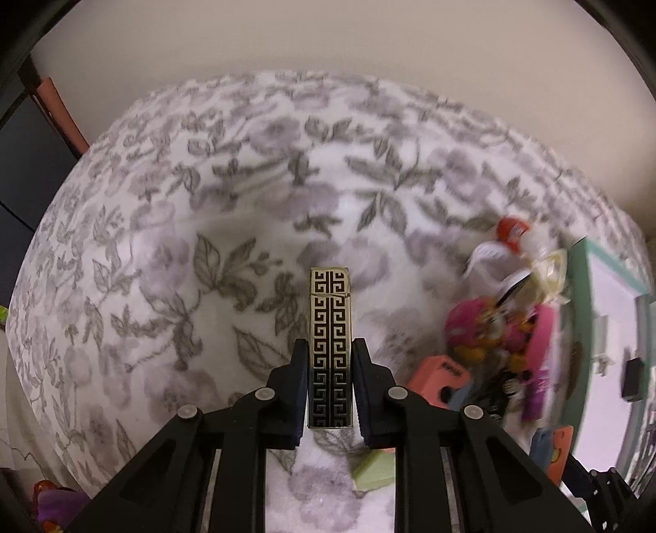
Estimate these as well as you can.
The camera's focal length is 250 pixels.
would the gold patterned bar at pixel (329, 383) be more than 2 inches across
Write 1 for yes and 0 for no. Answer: 0
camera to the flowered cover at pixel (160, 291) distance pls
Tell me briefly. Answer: That's 7.2 inches.
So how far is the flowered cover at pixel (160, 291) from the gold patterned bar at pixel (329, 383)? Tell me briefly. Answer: Roughly 6.6 inches.
